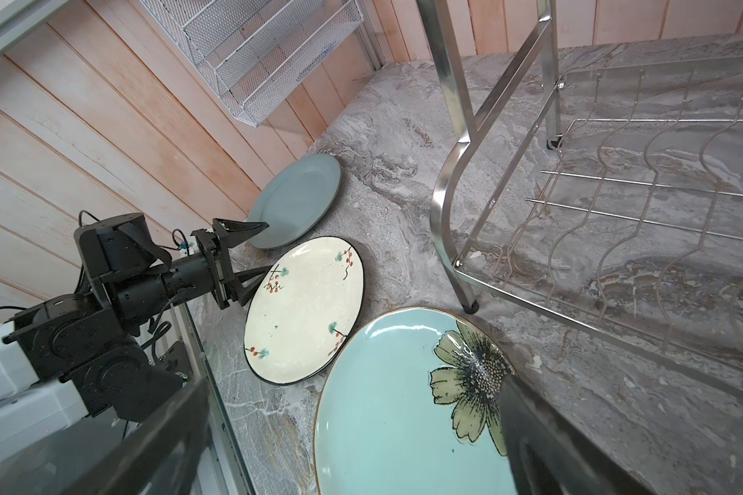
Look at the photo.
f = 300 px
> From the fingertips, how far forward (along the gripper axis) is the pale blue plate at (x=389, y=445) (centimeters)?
about 9.9 cm
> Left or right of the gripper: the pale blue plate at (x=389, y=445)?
right
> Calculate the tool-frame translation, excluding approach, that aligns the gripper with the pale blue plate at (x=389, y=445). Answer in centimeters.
right by 3.0 cm / down by 20.5 cm
